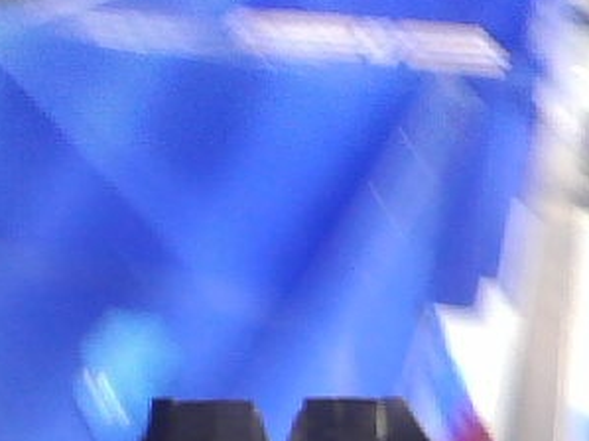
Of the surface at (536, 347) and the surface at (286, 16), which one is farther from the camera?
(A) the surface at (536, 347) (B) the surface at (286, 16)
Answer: (B)
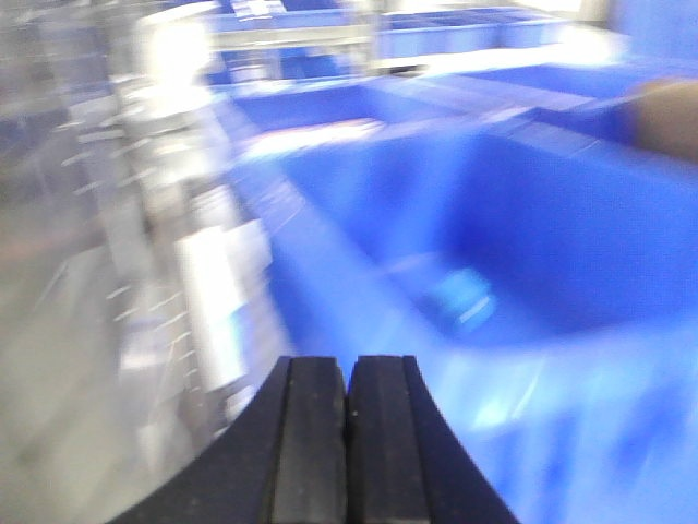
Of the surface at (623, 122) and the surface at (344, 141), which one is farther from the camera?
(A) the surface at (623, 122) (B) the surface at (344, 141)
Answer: (A)
